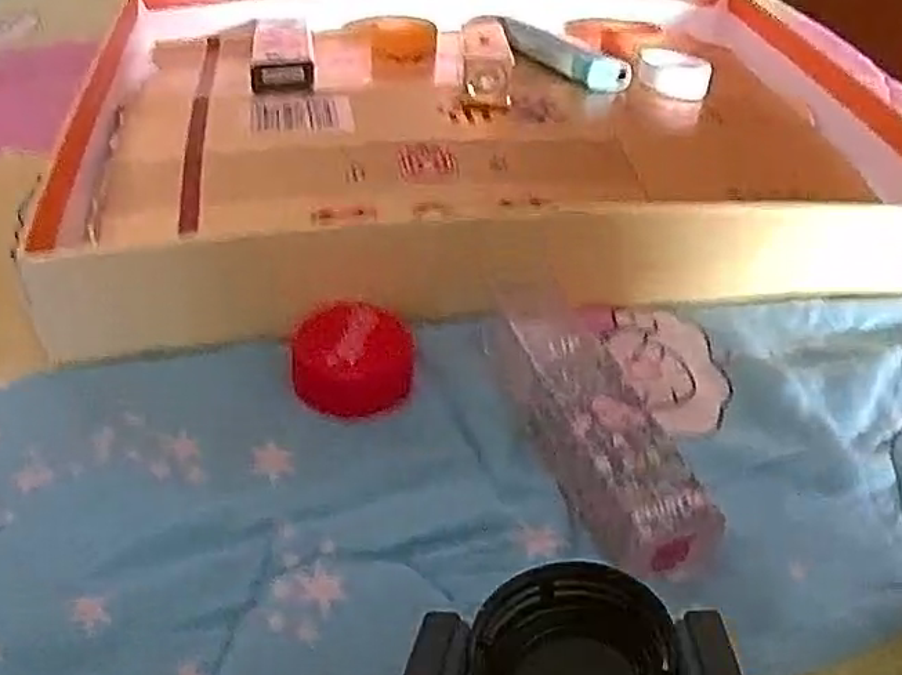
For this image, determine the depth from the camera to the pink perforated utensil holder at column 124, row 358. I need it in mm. pink perforated utensil holder not found
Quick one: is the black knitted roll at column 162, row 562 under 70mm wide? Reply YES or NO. not found
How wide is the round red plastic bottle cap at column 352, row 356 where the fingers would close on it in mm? 29
